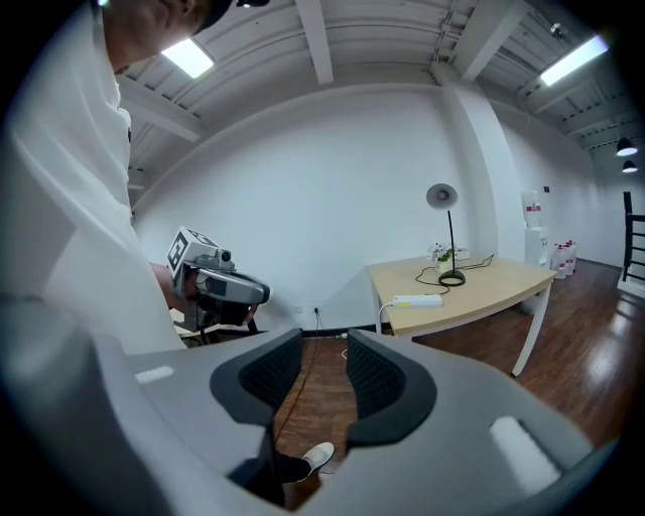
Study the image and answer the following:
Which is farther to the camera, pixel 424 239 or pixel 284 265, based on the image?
pixel 284 265

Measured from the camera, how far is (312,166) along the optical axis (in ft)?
4.487

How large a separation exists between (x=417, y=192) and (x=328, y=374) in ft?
5.831

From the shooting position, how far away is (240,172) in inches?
59.04

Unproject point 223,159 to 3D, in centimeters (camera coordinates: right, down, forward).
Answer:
(-125.9, -121.4, 151.4)

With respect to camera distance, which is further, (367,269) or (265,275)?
(265,275)

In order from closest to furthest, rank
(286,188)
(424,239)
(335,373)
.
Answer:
(335,373) < (424,239) < (286,188)

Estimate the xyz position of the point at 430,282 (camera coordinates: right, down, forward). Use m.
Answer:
(0.578, 0.142, 0.718)

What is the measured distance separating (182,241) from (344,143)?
5.230ft

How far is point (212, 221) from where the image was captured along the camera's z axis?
1648mm

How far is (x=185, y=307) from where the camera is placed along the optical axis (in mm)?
180

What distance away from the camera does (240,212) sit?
1562mm

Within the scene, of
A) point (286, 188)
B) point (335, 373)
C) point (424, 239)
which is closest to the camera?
point (335, 373)

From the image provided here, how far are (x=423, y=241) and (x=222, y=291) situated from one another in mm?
1552

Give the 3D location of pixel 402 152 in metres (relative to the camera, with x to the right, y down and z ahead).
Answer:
(0.753, -0.992, 1.193)

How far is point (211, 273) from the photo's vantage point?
17.6 cm

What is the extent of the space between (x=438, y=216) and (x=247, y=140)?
2.234 meters

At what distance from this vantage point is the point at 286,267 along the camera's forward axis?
1.554 metres

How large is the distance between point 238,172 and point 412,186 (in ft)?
6.129

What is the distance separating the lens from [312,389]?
93.4 centimetres

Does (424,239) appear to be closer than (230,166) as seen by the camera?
Yes

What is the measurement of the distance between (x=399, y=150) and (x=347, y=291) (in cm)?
147.7

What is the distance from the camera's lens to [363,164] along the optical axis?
50.52 inches
